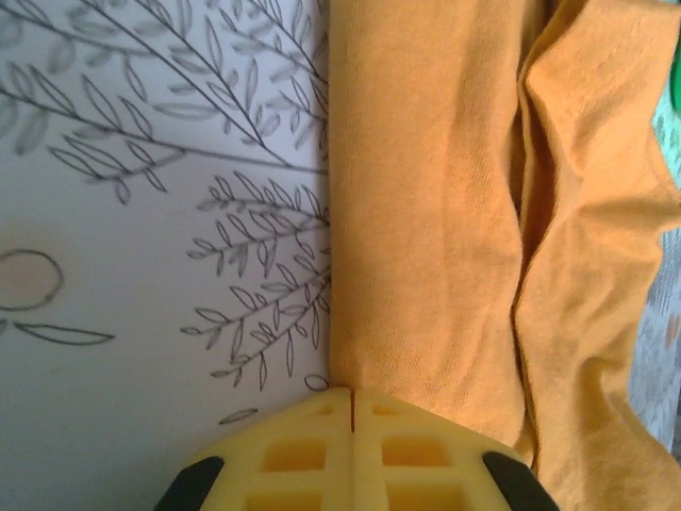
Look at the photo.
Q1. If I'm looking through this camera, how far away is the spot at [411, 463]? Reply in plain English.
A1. The spot at [411, 463] lies at roughly 7 cm from the camera.

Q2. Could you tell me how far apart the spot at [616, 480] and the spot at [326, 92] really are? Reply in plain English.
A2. The estimated distance from the spot at [326, 92] to the spot at [616, 480] is 22 cm.

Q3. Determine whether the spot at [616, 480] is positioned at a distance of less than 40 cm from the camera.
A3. yes

